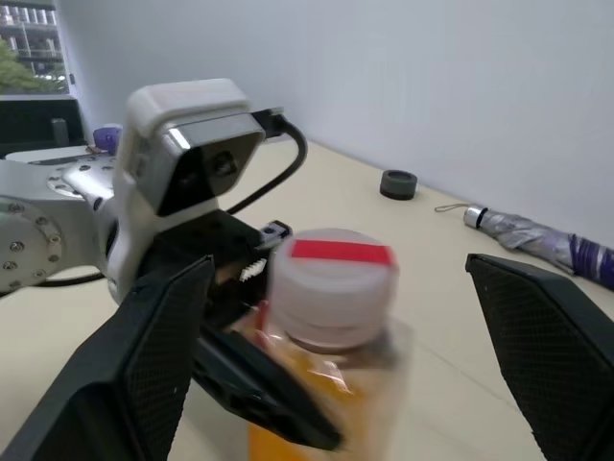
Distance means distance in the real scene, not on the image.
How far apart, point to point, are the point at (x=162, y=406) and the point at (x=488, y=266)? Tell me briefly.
Roughly 7.9 centimeters.

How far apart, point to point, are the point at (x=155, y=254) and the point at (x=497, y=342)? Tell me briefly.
Roughly 14.2 centimeters.

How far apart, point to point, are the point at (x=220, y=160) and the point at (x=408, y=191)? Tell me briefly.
Roughly 54.8 centimeters.

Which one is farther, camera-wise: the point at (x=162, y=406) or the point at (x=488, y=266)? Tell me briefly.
That would be the point at (x=488, y=266).

